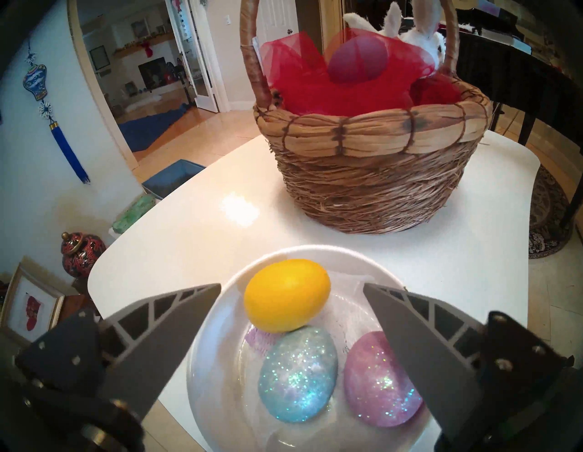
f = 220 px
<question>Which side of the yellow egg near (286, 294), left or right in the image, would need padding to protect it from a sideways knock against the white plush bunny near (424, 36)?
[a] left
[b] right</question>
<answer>[b]</answer>
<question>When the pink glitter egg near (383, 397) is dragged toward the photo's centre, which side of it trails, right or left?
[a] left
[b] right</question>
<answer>[b]</answer>
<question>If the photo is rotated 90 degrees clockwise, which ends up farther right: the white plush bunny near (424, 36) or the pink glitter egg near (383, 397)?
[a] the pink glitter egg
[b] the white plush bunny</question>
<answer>[b]</answer>
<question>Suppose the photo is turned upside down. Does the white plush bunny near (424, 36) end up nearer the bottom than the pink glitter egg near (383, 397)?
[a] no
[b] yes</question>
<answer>[b]</answer>
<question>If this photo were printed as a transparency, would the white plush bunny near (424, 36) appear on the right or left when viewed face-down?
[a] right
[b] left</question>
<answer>[b]</answer>
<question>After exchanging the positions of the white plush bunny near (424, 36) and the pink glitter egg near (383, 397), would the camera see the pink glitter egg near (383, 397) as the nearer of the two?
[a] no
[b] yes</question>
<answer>[a]</answer>
